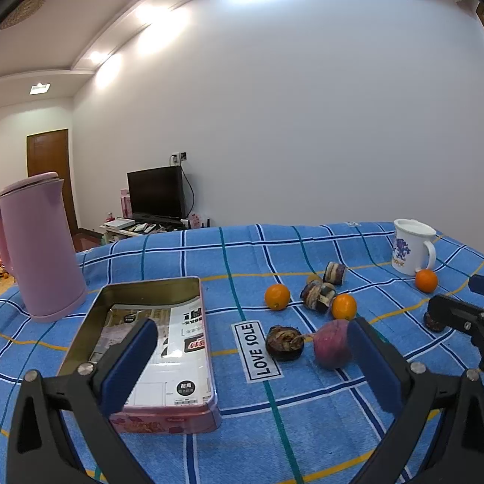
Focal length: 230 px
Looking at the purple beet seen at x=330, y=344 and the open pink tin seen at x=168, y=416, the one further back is the purple beet.
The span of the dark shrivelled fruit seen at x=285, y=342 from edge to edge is 0.041 m.
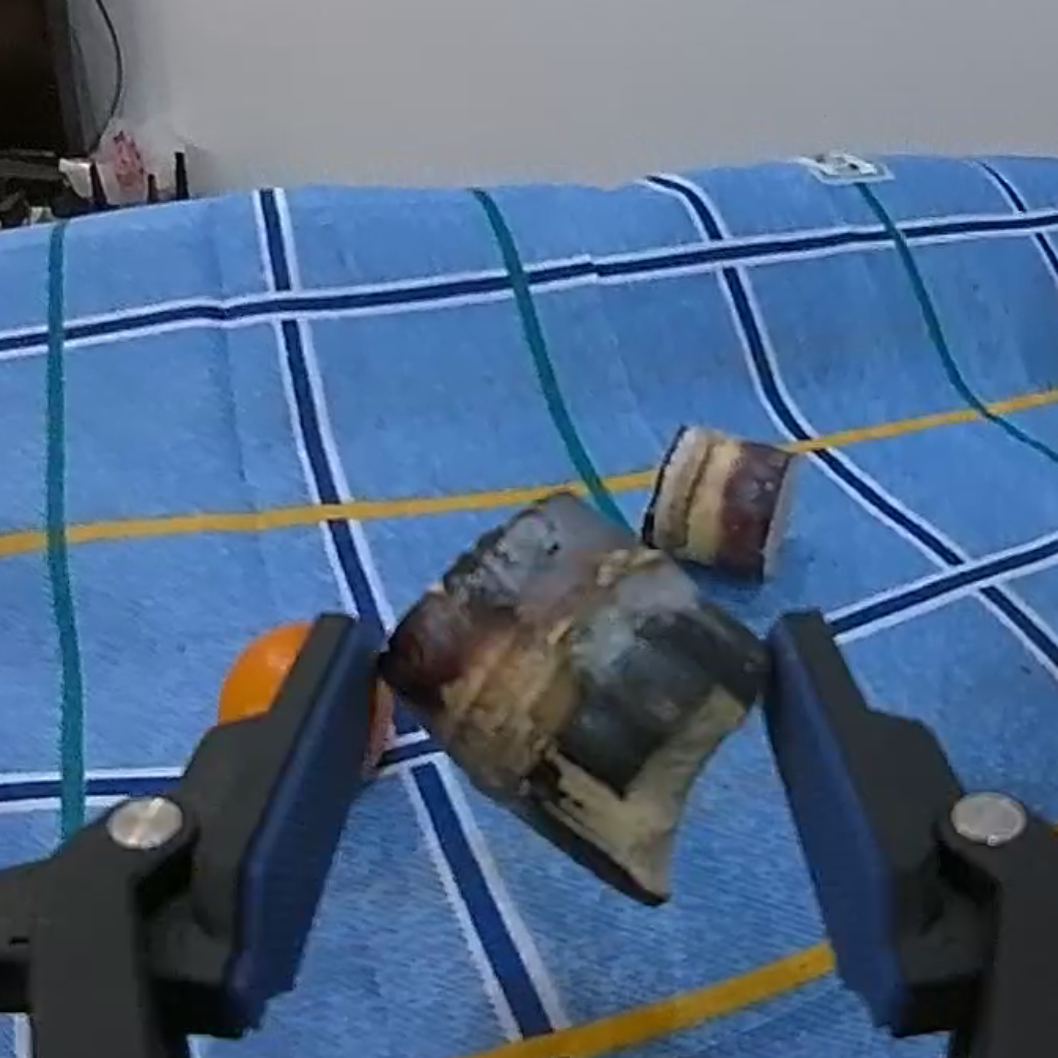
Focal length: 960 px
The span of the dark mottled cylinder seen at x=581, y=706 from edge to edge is 0.037 m.
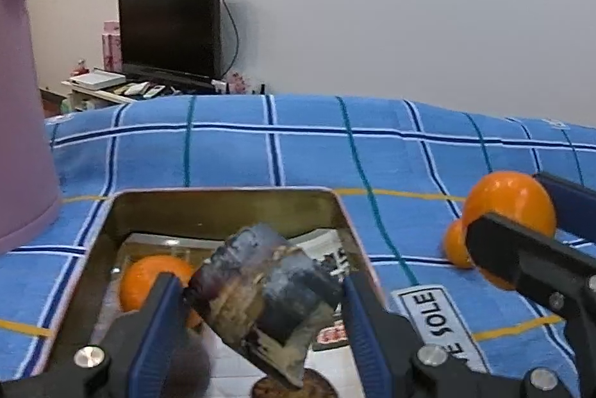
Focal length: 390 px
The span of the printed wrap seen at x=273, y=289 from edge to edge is 0.038 m.
